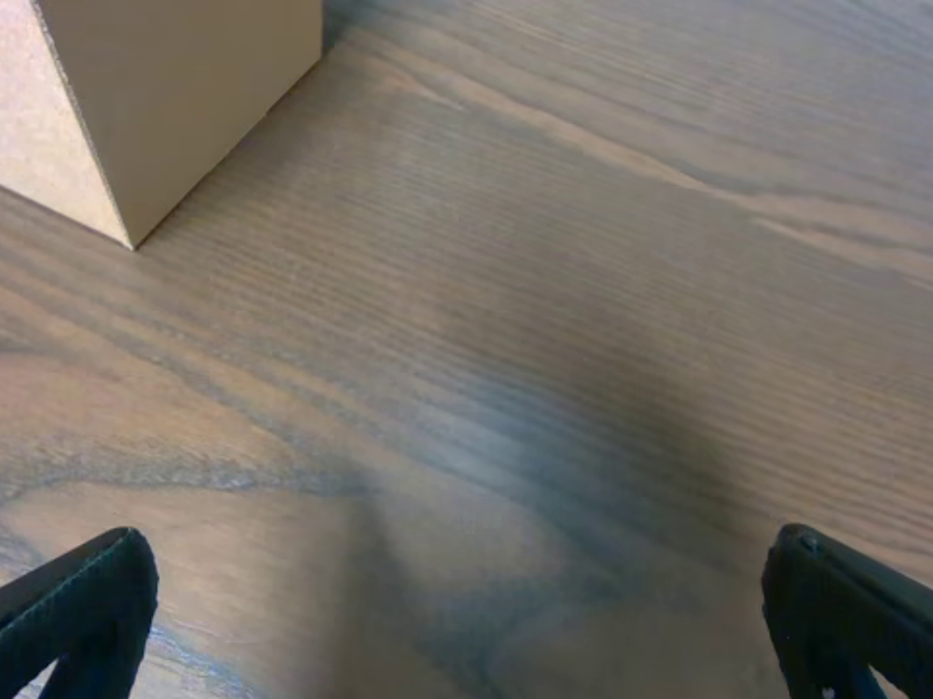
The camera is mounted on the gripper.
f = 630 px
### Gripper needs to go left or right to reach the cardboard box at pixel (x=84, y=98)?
Left, no doubt.

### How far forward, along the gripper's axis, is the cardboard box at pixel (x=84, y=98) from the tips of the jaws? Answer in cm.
Close to 11.3 centimetres.

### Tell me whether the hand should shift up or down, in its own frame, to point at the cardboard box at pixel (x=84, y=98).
The gripper should go up.

